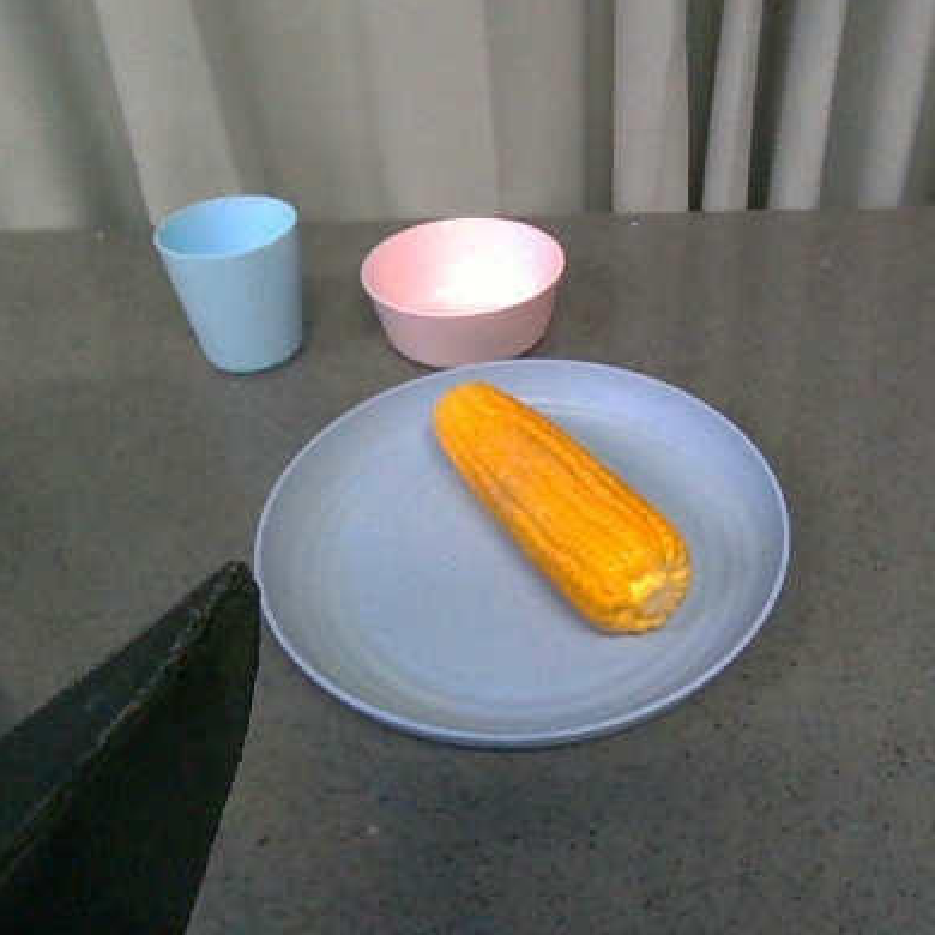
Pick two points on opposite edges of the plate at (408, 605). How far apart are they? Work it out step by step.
Physical span ≈ 21.8 cm
Edge pixels: (255, 553), (787, 553)
Span in the image = 787 − 255 = 532 px
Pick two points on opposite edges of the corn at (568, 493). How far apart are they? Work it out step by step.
Physical span ≈ 4.7 cm
Edge pixels: (519, 543), (599, 464)
Span in the image = √((599 − 519)² + (543 − 464)²) = 112 px
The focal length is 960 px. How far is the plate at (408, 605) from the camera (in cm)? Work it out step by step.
Depth = focal length × physical span ÷ span in the image = 960 × 21.8 ÷ 532 = 39.3 cm
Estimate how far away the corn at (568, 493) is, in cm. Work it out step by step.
Depth = focal length × physical span ÷ span in the image = 960 × 4.7 ÷ 112 = 40.3 cm
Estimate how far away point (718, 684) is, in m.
0.366
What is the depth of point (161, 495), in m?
0.465
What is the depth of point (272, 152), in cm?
71.2
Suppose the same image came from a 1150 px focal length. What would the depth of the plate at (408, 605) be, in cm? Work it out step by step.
Depth = focal length × physical span ÷ span in the image = 1150 × 21.8 ÷ 532 = 47.1 cm
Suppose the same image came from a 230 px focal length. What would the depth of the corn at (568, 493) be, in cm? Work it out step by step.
Depth = focal length × physical span ÷ span in the image = 230 × 4.7 ÷ 112 = 9.7 cm
